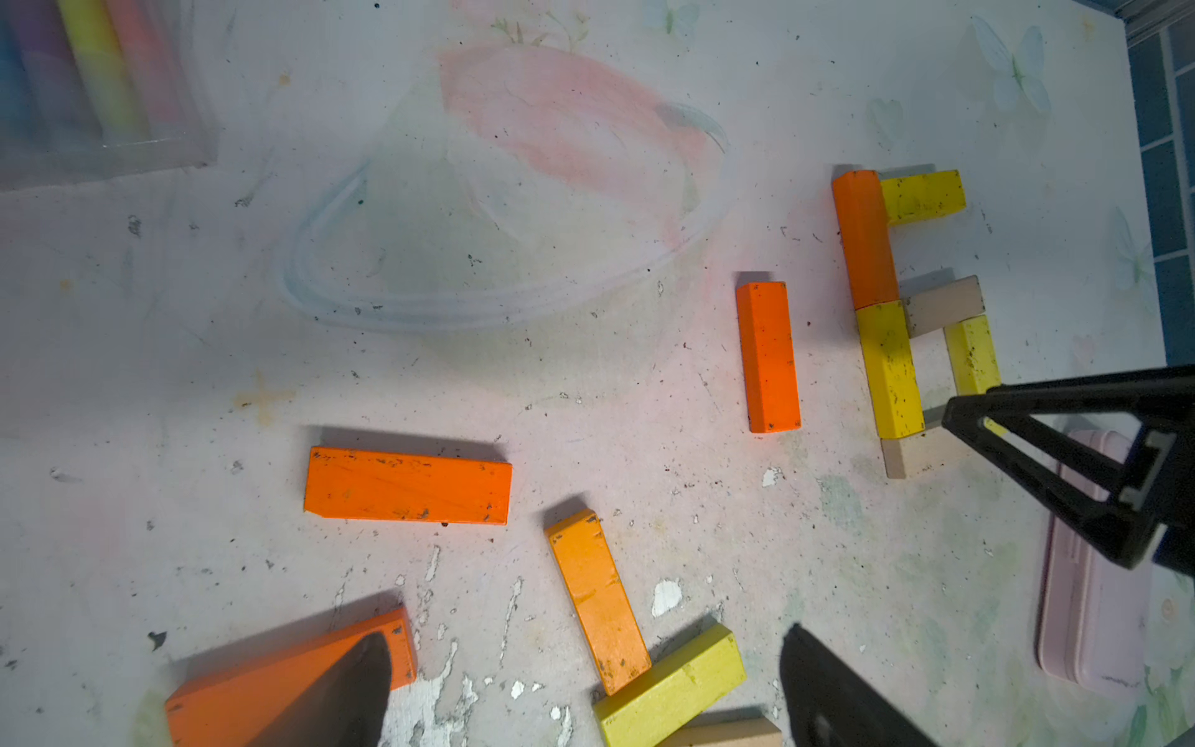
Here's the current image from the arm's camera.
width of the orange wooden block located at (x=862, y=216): 3.1 cm
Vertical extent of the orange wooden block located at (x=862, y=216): 1.6 cm
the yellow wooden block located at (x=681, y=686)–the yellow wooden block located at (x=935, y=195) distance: 37.0 cm
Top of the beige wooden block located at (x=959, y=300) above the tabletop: 1.6 cm
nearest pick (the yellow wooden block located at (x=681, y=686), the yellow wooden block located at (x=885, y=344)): the yellow wooden block located at (x=681, y=686)
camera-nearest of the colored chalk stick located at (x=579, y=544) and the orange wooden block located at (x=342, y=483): the orange wooden block
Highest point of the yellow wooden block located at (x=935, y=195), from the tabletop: 1.6 cm
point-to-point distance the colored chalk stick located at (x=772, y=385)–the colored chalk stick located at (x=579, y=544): 14.9 cm
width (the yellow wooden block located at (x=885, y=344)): 3.3 cm
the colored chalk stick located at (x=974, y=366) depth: 32.1 cm
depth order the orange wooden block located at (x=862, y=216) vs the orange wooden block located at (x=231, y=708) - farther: the orange wooden block located at (x=862, y=216)
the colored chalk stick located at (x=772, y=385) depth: 26.0 cm
